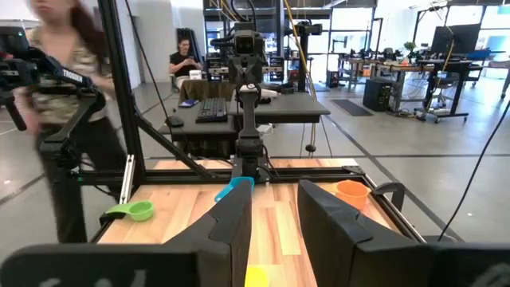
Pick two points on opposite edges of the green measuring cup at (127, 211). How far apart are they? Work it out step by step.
Real size ~ 12.6 cm
Opposite edges: (107, 211), (153, 211)
Size in pixels = 153 - 107 = 46 px
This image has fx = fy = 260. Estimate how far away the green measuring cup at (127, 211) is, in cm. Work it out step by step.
Depth = focal length * real size / size in pixels = 260 * 12.6 / 46 = 71.2 cm
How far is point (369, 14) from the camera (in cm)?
506.4
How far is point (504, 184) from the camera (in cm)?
245.3
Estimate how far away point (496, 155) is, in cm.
303.4
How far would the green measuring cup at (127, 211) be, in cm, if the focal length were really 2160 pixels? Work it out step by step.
Depth = focal length * real size / size in pixels = 2160 * 12.6 / 46 = 591.7 cm
